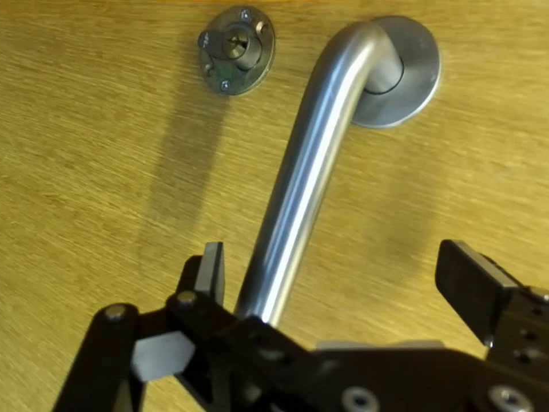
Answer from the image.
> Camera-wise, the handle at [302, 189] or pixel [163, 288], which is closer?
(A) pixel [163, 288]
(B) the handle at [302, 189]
B
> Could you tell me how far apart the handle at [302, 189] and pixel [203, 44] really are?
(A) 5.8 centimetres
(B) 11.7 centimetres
B
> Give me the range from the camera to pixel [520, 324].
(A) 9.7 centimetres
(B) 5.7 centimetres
A
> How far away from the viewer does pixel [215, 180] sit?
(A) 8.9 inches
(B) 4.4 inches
A
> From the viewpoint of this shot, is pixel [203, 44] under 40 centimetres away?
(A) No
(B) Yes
B
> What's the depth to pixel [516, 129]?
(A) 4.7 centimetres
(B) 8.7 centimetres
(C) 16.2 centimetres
C
